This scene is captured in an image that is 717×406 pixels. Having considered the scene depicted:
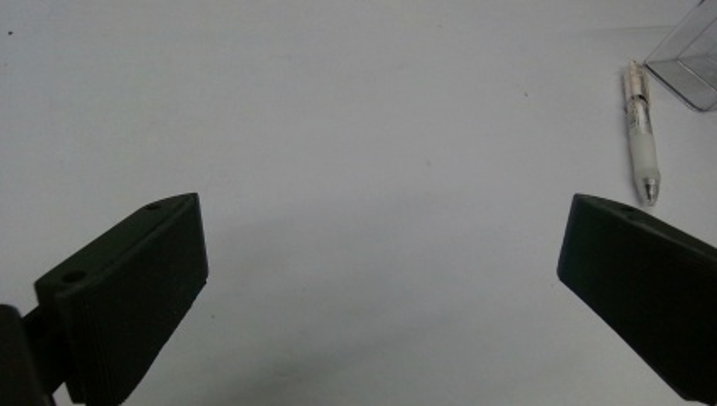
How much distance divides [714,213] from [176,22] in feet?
1.080

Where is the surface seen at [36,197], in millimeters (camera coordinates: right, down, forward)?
(-125, -2, 141)

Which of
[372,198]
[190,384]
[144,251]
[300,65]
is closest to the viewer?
[144,251]

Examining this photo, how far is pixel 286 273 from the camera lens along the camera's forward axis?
142 millimetres

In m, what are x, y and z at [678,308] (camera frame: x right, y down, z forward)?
(0.059, 0.019, 0.067)

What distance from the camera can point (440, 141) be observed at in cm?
20.0

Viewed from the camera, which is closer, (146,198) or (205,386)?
(205,386)

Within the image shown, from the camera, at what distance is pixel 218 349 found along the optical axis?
4.84 inches

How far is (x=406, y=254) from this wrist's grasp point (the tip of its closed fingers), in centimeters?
4.7

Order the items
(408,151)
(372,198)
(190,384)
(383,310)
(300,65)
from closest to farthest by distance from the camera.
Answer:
(190,384), (383,310), (372,198), (408,151), (300,65)

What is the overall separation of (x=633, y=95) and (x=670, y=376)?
0.802 ft

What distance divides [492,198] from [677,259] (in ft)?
0.384

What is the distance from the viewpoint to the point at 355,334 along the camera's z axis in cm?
13.4

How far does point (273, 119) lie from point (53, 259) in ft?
0.351

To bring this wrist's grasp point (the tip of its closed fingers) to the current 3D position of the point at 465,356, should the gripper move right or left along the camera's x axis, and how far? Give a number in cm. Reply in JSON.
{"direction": "right", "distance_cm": 3.0}

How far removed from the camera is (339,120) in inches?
7.67

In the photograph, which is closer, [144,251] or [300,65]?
[144,251]

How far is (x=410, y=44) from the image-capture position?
0.248m

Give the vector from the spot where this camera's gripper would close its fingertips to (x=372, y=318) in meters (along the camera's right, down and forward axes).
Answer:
(-0.004, 0.036, 0.025)

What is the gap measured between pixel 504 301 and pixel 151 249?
0.441 ft

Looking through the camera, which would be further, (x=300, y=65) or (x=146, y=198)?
(x=300, y=65)

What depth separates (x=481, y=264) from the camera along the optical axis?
0.161 metres

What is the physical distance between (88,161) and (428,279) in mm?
151

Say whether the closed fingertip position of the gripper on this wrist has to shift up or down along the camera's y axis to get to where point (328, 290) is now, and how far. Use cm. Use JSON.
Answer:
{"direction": "down", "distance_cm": 2.6}

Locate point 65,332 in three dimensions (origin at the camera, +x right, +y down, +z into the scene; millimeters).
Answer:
(-43, 19, 54)

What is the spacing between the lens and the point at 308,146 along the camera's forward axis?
0.593 feet

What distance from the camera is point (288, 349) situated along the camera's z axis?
127mm
